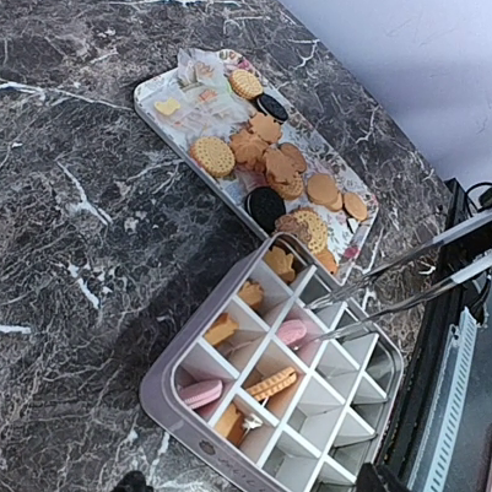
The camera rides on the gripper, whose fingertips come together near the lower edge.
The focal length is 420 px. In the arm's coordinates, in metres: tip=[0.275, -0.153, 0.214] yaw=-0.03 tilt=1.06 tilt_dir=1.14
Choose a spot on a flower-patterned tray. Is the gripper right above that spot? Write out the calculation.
Flower-patterned tray: at (347, 233)
Going straight down, the gripper lands at: (81, 477)
Error right in the image ≈ 0.274 m
Error up in the image ≈ 0.283 m
Image right, in the arm's axes = (cos(yaw), sin(yaw)) = (cos(-0.03), sin(-0.03)) = (1.000, -0.030)
Image up, in the arm's axes = (-sin(yaw), cos(yaw)) = (0.030, 1.000)
Move = error right × image right + error up × image up = 0.274 × (1.000, -0.030) + 0.283 × (0.030, 1.000) = (0.282, 0.275) m
Goal = tip + move = (0.275, -0.153) + (0.282, 0.275) = (0.557, 0.122) m
Distance to move = √(0.282² + 0.275²) = 0.394 m
Lined up (within 0.02 m)? 0.394 ≥ 0.02, so no
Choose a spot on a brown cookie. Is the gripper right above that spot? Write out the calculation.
Brown cookie: at (263, 125)
Going straight down, the gripper lands at: (81, 477)
Error right in the image ≈ 0.137 m
Error up in the image ≈ 0.372 m
Image right, in the arm's axes = (cos(yaw), sin(yaw)) = (cos(-0.03), sin(-0.03)) = (1.000, -0.030)
Image up, in the arm's axes = (-sin(yaw), cos(yaw)) = (0.030, 1.000)
Move = error right × image right + error up × image up = 0.137 × (1.000, -0.030) + 0.372 × (0.030, 1.000) = (0.148, 0.368) m
Goal = tip + move = (0.275, -0.153) + (0.148, 0.368) = (0.423, 0.215) m
Distance to move = √(0.148² + 0.368²) = 0.397 m
Lined up (within 0.02 m)? 0.397 ≥ 0.02, so no
